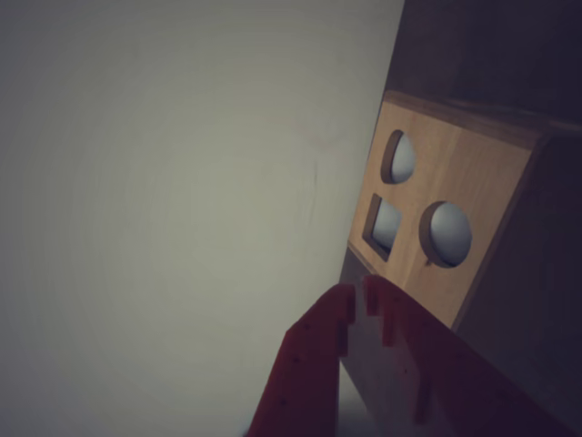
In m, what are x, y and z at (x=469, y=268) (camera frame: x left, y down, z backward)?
(-0.064, 0.021, -0.272)

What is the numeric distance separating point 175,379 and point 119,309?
0.135 feet

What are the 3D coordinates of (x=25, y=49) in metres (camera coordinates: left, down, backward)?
(0.114, -0.071, -0.349)

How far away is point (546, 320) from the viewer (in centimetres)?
25.4

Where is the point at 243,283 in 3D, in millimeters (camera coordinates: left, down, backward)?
(18, 33, -340)

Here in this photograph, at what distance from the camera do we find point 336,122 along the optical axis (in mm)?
317

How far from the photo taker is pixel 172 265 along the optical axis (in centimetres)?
34.9

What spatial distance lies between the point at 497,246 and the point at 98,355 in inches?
7.70

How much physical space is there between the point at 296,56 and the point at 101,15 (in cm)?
8.8

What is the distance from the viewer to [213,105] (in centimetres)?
33.2

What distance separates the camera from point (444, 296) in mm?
277

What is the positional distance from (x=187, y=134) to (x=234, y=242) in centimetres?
5.1

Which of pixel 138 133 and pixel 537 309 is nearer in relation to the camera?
pixel 537 309

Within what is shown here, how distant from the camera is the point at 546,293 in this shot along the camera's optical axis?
0.256 metres

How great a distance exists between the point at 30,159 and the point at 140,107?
5.9 centimetres

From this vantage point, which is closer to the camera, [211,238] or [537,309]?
[537,309]

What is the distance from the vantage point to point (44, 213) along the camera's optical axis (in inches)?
14.28

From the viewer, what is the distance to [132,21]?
0.336 metres

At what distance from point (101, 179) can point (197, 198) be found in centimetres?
4.7

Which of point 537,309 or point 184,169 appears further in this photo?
point 184,169

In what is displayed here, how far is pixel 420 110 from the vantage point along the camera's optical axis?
296mm
